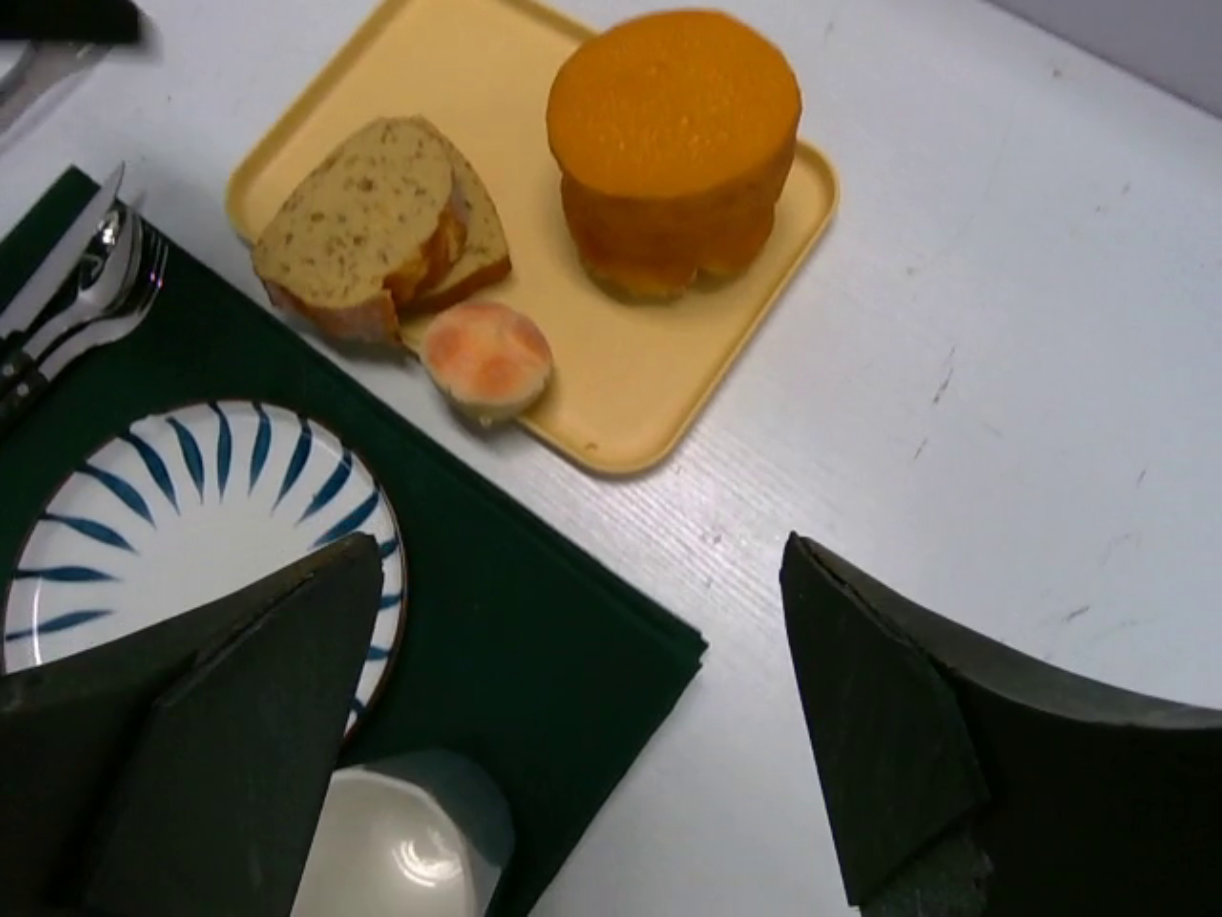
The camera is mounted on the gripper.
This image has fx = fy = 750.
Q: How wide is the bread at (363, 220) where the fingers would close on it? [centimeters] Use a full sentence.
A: From the image, the width of the bread at (363, 220) is estimated at 8.8 cm.
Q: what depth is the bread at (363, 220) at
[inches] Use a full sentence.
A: The bread at (363, 220) appears at a camera distance of 14.8 in.
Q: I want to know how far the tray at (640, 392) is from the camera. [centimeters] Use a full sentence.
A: The tray at (640, 392) has a depth from the camera of 39.0 cm.
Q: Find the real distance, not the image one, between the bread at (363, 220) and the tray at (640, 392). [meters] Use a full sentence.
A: distance from the bread at (363, 220) to the tray at (640, 392) is roughly 0.165 m
